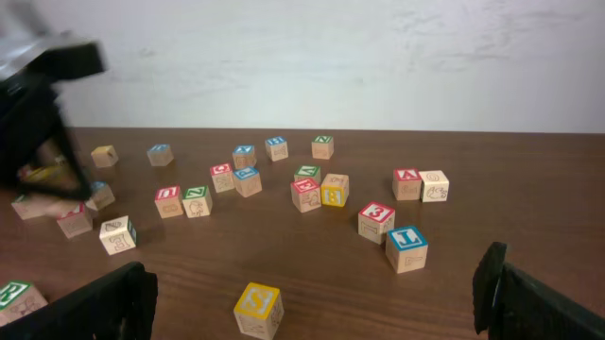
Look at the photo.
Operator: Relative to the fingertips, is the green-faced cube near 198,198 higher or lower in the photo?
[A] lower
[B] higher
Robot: B
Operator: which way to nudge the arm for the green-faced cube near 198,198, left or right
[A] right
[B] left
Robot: B
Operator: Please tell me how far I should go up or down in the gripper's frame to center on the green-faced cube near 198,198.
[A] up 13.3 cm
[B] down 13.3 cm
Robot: B
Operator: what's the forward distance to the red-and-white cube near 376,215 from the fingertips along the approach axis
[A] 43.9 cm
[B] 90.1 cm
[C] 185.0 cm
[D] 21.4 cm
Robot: D
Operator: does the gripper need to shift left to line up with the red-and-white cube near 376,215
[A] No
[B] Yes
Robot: A
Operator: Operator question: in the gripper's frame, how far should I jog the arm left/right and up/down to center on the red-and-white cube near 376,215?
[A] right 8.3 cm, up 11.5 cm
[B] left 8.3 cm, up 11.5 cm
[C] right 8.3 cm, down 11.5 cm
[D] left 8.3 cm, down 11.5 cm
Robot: C
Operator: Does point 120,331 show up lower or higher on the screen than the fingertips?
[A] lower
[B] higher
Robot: A
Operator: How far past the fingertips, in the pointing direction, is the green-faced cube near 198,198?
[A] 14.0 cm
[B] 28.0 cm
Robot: B
